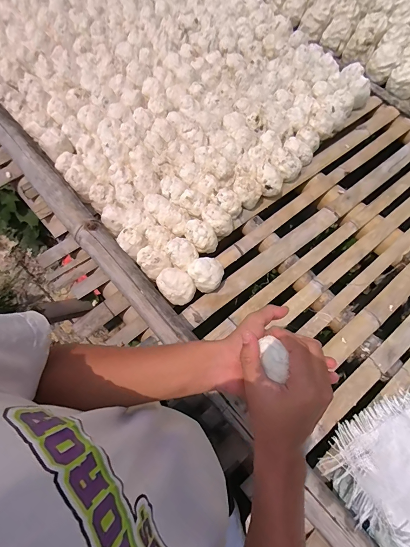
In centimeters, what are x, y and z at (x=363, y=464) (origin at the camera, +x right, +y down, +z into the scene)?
(26.9, 32.3, 52.4)

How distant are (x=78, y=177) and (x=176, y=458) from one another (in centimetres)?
62.4

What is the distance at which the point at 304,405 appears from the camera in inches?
12.10

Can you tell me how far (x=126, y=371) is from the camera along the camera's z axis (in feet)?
1.232

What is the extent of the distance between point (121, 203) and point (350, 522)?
0.713 meters

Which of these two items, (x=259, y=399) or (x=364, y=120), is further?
(x=364, y=120)

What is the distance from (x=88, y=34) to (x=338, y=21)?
76.3 cm

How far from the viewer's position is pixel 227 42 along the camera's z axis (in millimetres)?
927

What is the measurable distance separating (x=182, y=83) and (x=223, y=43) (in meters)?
0.212

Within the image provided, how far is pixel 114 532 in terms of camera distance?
18.6 centimetres

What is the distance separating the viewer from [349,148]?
0.873m

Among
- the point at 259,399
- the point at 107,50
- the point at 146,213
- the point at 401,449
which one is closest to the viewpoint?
the point at 259,399

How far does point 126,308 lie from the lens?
2.186 ft

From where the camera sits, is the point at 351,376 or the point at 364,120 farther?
the point at 364,120

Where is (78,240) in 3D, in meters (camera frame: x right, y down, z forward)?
(-0.260, -0.067, 0.635)

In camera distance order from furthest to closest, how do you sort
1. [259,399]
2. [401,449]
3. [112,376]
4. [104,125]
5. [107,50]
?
[107,50] → [104,125] → [401,449] → [112,376] → [259,399]

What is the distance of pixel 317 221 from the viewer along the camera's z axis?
758mm

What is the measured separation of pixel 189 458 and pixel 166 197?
0.548 metres

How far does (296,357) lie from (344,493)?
36.5 cm

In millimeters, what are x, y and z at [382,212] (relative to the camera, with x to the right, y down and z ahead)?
(455, -158, 795)

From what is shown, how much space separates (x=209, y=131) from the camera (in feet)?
2.667

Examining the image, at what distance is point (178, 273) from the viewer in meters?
0.627

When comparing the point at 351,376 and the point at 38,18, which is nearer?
the point at 351,376
